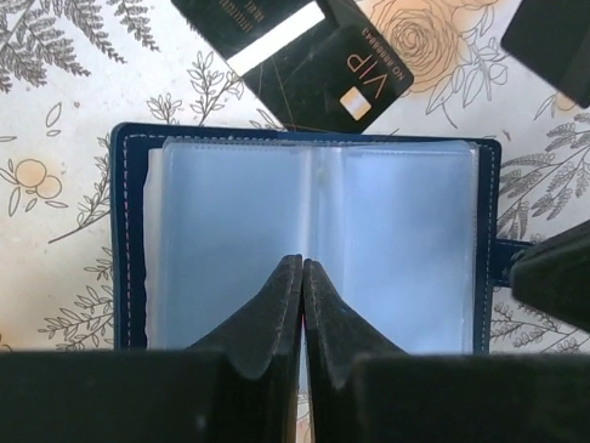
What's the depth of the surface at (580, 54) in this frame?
20.5 cm from the camera.
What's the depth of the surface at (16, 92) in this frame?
16.4 cm from the camera.
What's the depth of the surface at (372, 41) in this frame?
18.6 cm from the camera.
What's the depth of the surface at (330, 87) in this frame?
18.5 cm from the camera.
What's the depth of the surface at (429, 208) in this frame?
18.8 cm from the camera.
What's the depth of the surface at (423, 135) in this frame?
19.5 cm from the camera.
